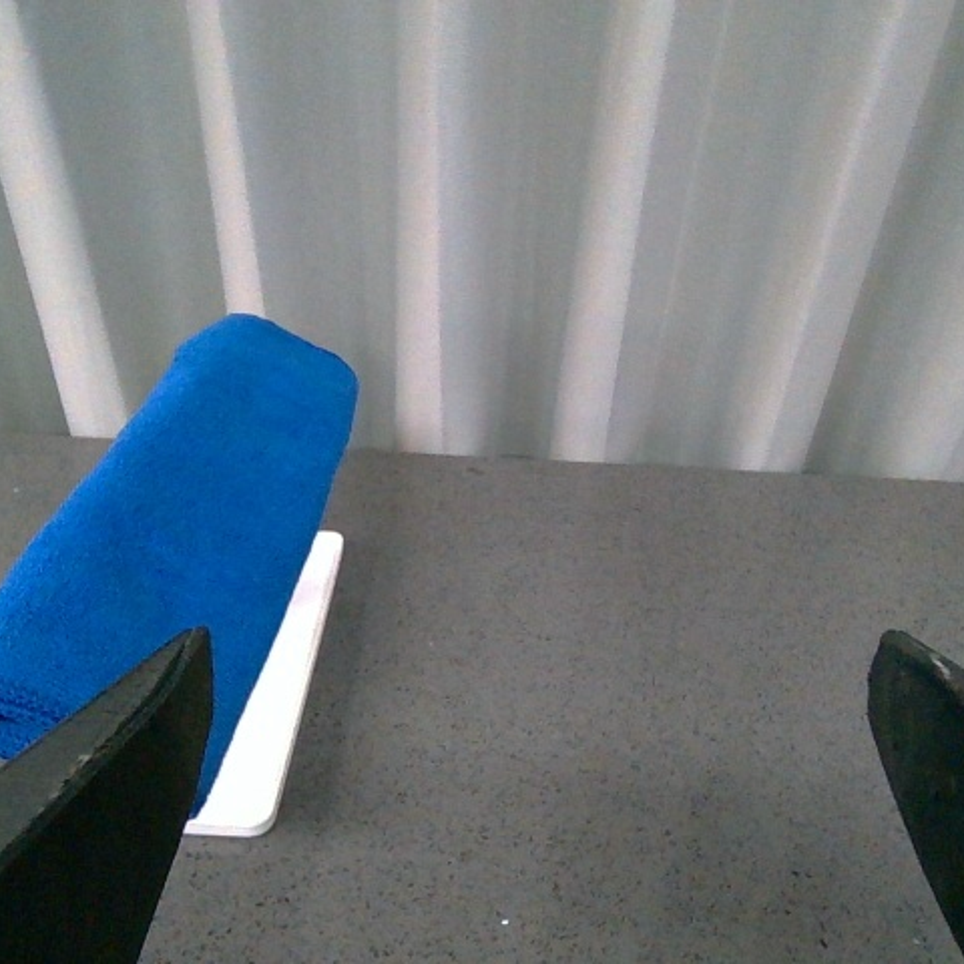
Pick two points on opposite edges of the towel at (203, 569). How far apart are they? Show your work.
Actual size ≈ 10.2 cm
Edges: (59, 508), (287, 604)
Size in pixels = √((287 - 59)² + (604 - 508)²) = 247 px
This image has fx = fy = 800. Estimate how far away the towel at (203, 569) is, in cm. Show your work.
Distance from the camera = focal length × actual size / size in pixels = 800 × 10.2 / 247 = 33.0 cm
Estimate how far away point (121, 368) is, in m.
0.676
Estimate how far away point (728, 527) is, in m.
0.632
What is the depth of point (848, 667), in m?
0.497
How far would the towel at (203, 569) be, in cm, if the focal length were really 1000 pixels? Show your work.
Distance from the camera = focal length × actual size / size in pixels = 1000 × 10.2 / 247 = 41.3 cm
